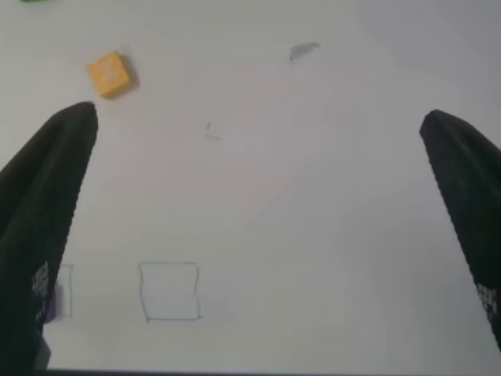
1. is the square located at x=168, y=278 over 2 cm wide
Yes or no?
yes
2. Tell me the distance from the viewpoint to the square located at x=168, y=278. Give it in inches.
~14.7 in
